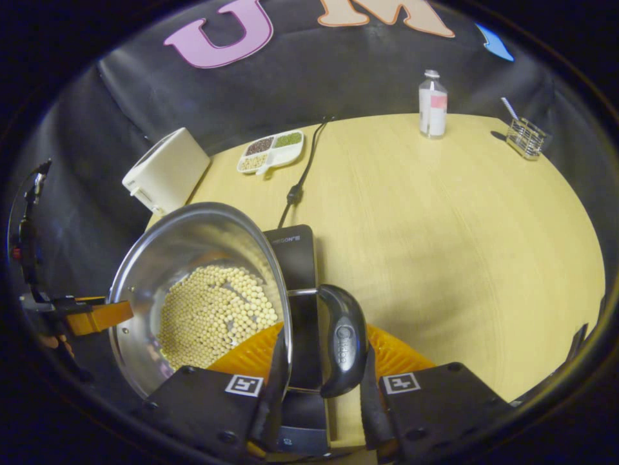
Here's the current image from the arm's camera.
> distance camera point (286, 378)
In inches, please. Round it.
3 inches
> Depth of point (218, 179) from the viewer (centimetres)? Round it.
46 centimetres
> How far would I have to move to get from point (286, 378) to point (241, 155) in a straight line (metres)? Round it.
0.56 metres
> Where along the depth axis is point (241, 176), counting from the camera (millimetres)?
438 millimetres
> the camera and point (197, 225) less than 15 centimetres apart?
nope
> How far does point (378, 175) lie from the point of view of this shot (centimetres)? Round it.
33 centimetres
